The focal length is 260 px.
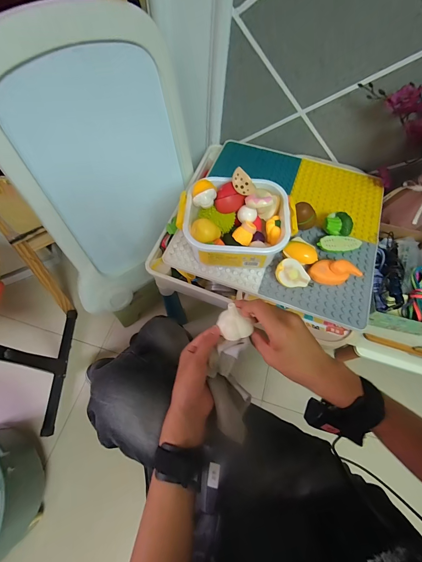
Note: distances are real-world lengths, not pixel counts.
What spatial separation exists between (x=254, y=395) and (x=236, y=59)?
93.8 centimetres

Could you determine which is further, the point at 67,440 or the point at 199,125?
the point at 67,440

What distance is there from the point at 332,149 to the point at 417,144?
0.605 feet

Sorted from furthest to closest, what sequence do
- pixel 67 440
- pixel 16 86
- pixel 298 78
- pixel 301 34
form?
1. pixel 67 440
2. pixel 298 78
3. pixel 301 34
4. pixel 16 86

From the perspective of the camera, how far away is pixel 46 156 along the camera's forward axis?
1.738ft

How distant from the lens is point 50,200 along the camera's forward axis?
1.885 feet

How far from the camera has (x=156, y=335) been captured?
46.6 cm

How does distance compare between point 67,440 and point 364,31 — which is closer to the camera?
point 364,31

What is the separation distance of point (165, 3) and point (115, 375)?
70.3 cm

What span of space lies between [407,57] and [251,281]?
1.655 feet

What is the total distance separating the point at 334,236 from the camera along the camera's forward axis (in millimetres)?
552

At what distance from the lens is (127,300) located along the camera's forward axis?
2.704 ft

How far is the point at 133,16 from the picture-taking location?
481 mm

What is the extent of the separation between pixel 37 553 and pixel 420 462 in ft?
3.37

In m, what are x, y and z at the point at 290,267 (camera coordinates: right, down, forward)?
(0.153, -0.027, 0.506)

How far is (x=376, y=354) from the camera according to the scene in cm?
80.3

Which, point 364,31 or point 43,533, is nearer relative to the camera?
point 364,31

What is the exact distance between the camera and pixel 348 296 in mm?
523

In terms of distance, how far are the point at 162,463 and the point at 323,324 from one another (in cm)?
37.0

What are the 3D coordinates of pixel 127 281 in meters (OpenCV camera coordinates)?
(-0.259, 0.003, 0.813)

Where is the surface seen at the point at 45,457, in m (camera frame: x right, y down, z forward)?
(-0.495, 0.530, 0.782)

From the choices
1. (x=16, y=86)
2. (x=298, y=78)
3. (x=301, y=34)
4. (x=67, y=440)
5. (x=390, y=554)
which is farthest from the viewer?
(x=67, y=440)

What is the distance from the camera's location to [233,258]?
492mm
